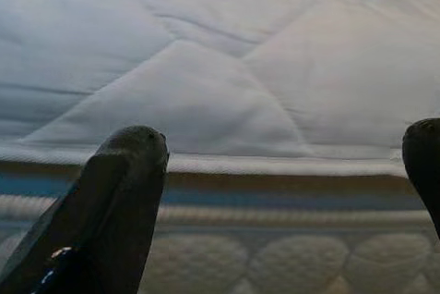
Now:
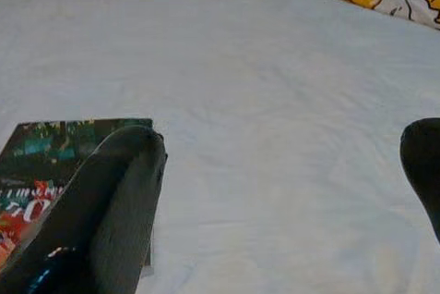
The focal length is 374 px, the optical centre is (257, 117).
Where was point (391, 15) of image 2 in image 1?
out of view
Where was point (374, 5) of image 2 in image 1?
out of view
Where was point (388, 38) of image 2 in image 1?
out of view
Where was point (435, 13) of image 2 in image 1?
out of view
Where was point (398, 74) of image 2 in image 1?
out of view
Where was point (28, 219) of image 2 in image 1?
out of view
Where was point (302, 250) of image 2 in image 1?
out of view
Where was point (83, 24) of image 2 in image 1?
out of view
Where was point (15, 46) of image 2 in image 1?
out of view
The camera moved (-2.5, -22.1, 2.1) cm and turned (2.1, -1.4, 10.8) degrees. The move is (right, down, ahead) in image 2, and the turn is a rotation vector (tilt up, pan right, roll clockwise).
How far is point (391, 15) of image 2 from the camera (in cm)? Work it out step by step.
Same point in image 1: out of view, so can't triangulate
Depth by eye ≈ 92.6 cm
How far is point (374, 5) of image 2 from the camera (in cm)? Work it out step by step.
Same point in image 1: out of view, so can't triangulate
Depth by eye ≈ 96.4 cm
